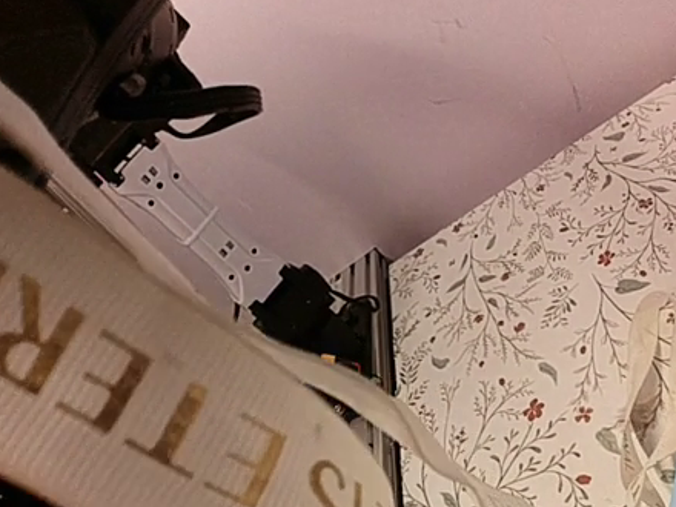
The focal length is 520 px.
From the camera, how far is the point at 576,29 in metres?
0.612

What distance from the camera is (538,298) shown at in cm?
46.9

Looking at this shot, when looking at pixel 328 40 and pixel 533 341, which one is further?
pixel 328 40

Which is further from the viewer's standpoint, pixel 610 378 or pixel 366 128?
pixel 366 128

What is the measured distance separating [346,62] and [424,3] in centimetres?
12.8

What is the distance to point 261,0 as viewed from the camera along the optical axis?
24.58 inches

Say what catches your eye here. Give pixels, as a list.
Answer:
- ribbon (126, 424)

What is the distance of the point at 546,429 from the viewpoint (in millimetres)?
359

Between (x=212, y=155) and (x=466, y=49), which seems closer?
(x=466, y=49)

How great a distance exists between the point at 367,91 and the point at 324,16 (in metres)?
0.118

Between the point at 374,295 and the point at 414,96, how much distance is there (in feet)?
0.899

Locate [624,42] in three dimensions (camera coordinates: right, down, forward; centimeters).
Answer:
(38.9, -30.1, 61.2)

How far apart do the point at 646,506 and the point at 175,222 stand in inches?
17.95

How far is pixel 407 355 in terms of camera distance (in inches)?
21.70

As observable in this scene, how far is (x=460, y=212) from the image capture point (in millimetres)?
768

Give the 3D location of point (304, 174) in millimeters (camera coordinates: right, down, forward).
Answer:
(-48, -114, 752)

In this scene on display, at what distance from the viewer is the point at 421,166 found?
73.3 cm

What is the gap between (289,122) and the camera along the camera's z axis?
0.711 meters
